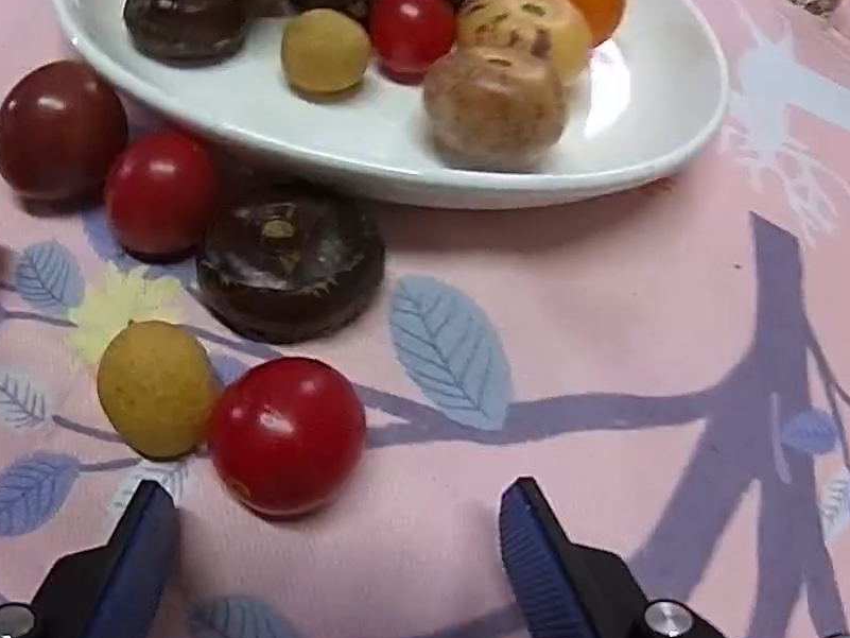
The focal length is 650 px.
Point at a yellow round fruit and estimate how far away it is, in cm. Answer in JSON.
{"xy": [156, 389], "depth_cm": 12.5}
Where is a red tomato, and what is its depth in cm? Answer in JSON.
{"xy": [287, 436], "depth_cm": 11.9}
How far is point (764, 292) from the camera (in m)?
0.184
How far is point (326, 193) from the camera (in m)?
0.158
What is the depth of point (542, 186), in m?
0.148
